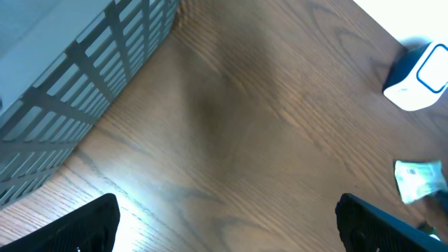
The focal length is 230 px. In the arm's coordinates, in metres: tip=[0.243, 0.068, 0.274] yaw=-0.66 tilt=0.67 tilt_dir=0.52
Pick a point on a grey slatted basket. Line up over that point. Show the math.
Grey slatted basket: at (47, 121)
Spot straight below the gripper: (173, 173)
Offset right in the picture ≈ -0.114 m
Offset up in the picture ≈ 0.049 m
Picture right, in the arm's axes = (cos(yaw), sin(yaw)) = (cos(-0.66), sin(-0.66)) = (0.790, -0.613)
Picture up, in the arm's axes = (-sin(yaw), cos(yaw)) = (0.613, 0.790)
Move = offset right · picture right + offset up · picture up = -0.114 · (0.790, -0.613) + 0.049 · (0.613, 0.790) = (-0.060, 0.109) m
Goal = tip + move = (0.243, 0.068) + (-0.060, 0.109) = (0.183, 0.177) m
Distance to move = √((-0.060)² + 0.109²) = 0.124 m
Lined up before the move (within 0.02 m)? 0.124 ≥ 0.02, so no
